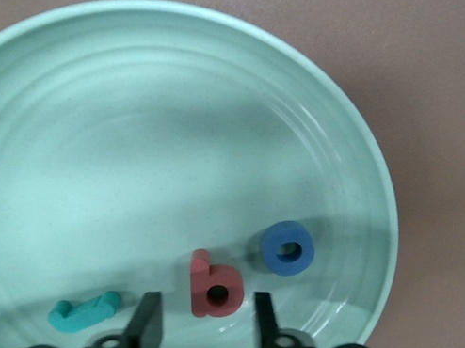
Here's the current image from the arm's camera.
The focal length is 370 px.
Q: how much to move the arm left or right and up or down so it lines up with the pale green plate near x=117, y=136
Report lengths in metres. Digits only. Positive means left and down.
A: (+0.037, -0.079)
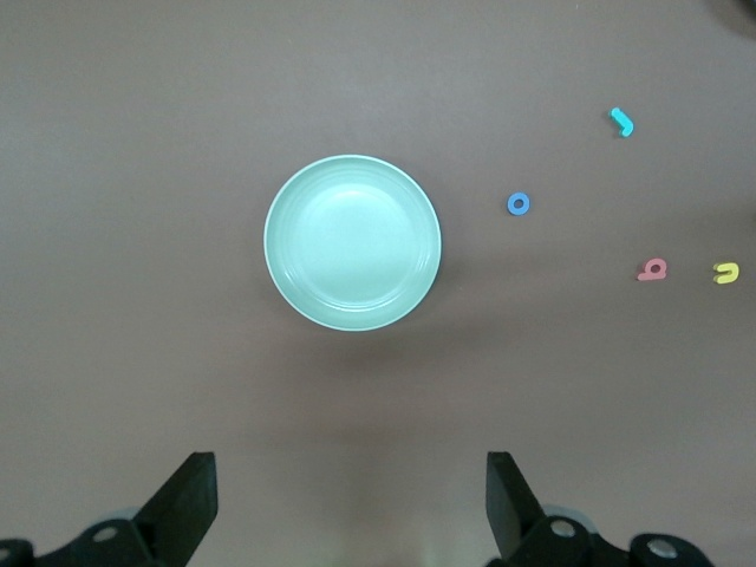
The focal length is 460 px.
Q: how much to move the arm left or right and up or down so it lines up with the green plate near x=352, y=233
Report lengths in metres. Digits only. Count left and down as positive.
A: (+0.024, -0.094)
